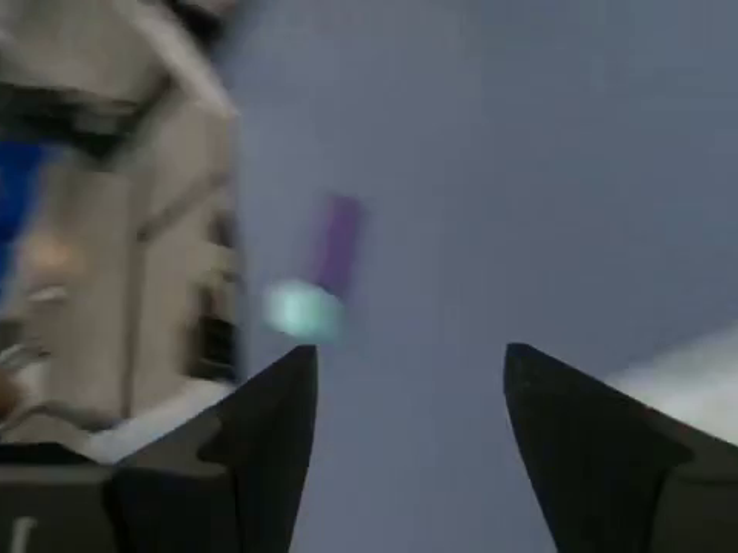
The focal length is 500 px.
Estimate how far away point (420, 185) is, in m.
0.352
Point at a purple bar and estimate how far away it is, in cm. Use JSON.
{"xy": [339, 240], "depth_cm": 37.3}
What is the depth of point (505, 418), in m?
0.264
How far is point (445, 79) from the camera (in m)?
0.369
